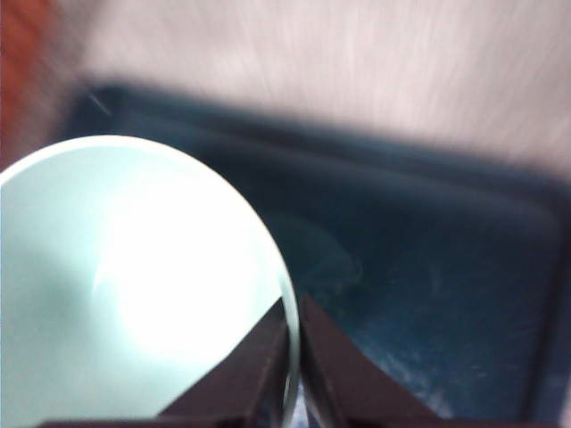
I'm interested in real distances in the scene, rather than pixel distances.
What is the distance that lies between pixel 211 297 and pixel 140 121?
11.3 centimetres

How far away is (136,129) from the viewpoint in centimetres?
21.7

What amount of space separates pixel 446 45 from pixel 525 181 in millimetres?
71

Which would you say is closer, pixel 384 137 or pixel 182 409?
pixel 182 409

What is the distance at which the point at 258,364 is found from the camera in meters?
0.083

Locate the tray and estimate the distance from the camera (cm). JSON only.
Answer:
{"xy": [428, 268], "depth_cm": 17.3}

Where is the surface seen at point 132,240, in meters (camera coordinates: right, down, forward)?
(-0.063, 0.011, 0.159)

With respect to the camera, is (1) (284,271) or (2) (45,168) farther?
(2) (45,168)

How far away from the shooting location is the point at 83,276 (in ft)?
0.525

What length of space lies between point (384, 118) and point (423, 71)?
27mm

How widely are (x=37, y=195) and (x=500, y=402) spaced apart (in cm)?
18.8

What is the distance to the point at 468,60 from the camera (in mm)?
181

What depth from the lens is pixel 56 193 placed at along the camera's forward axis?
138 mm

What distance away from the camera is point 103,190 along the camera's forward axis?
142 mm

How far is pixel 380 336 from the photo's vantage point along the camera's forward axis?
17.5cm

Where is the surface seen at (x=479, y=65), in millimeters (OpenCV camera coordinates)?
(83, -65, 179)

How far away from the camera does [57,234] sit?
0.487 ft

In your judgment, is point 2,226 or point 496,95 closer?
point 2,226
